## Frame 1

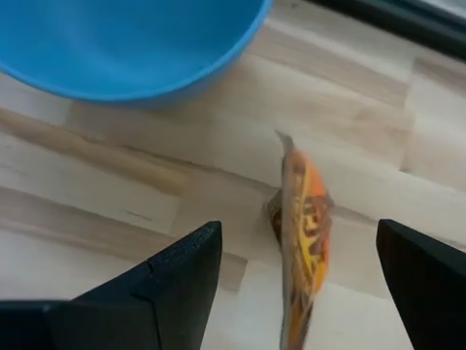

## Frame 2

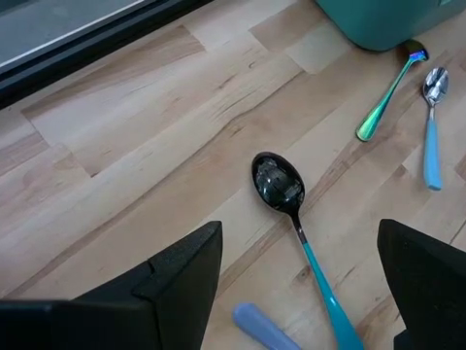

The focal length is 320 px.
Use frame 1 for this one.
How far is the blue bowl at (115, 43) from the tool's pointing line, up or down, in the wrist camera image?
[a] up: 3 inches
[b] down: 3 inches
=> a
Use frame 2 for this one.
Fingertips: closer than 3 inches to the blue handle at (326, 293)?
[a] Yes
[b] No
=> b
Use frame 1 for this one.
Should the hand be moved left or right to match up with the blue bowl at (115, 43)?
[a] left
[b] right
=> a
